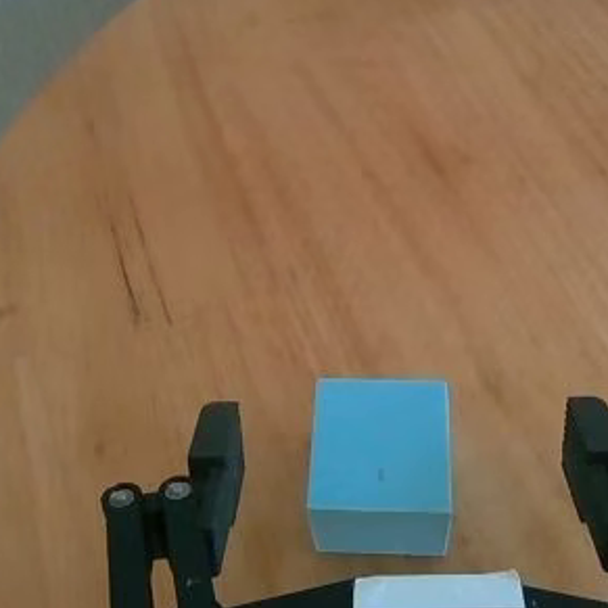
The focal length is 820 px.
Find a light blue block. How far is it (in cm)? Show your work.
Position in the image: (383, 466)
Endpoints: (381, 379), (381, 554)
Span in pixels = 554 - 379 = 175 px
True span: about 4.0 cm
Distance = focal length * true span / span in pixels = 820 * 4.0 / 175 = 18.7 cm
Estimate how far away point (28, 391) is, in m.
0.22
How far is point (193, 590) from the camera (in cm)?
12.1
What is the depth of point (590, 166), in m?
0.26
